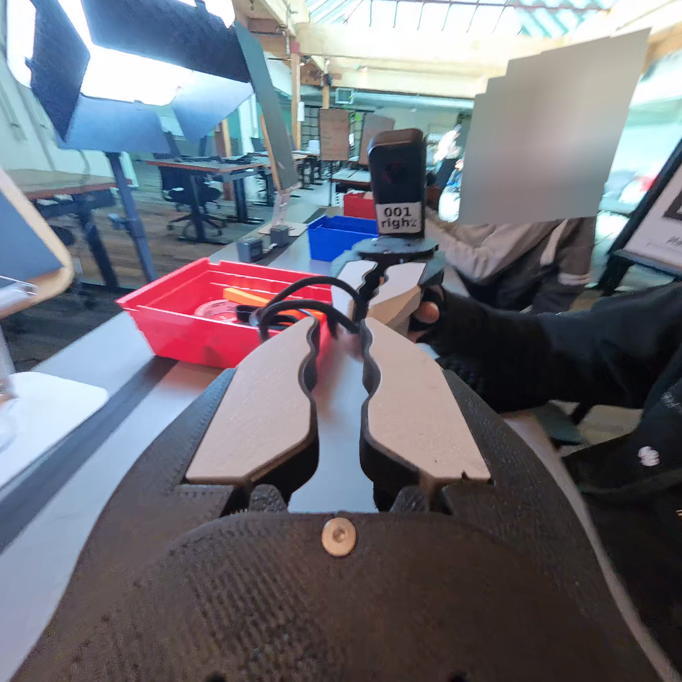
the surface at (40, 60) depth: 34.6 cm.
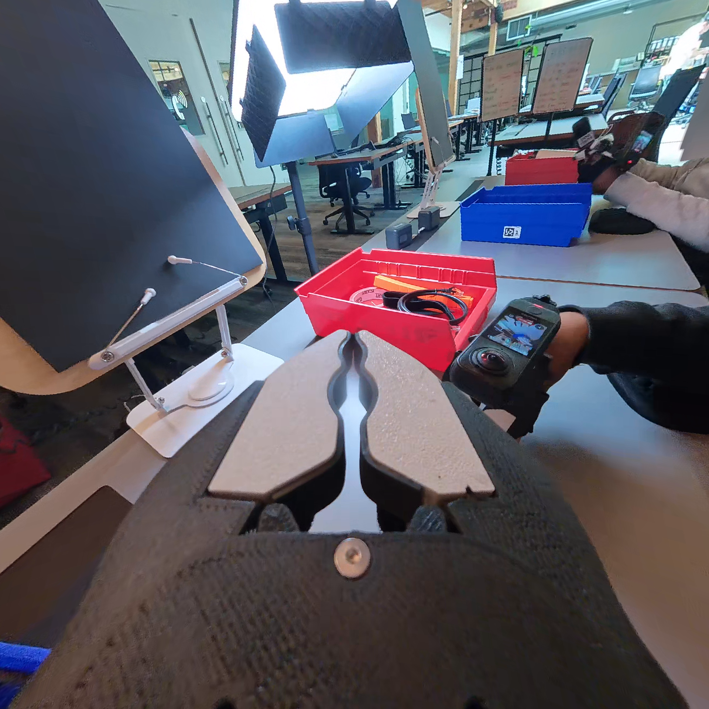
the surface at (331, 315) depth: 51.7 cm.
